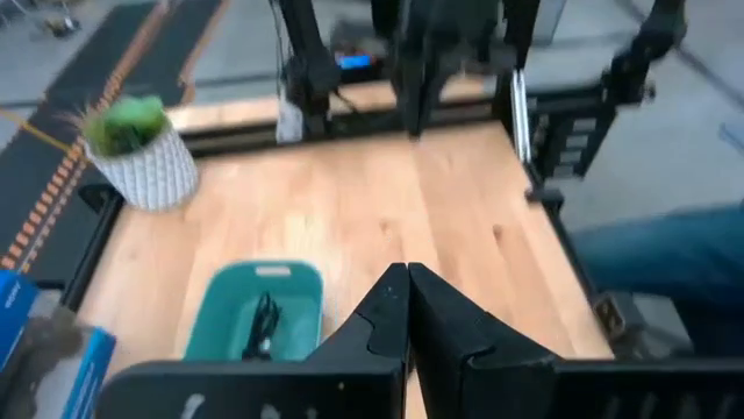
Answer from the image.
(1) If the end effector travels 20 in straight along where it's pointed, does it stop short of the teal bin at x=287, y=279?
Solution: no
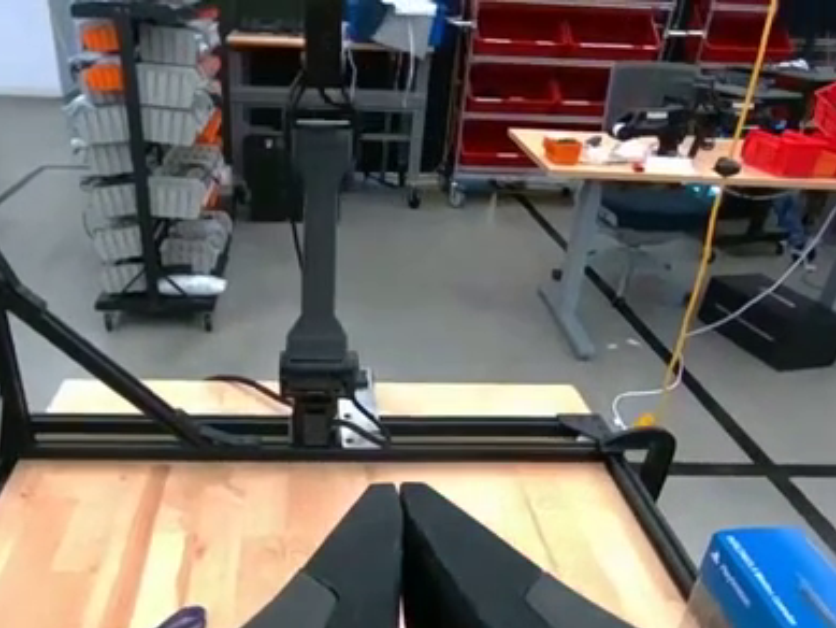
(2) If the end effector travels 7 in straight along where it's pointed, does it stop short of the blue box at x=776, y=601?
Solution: yes
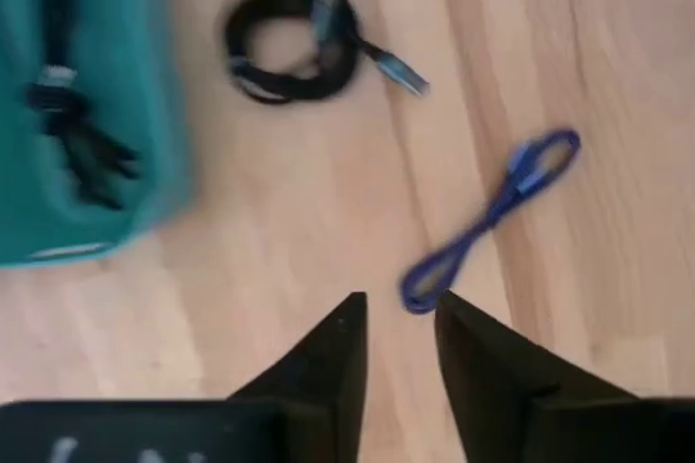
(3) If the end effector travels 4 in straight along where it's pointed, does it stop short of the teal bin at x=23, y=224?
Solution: yes
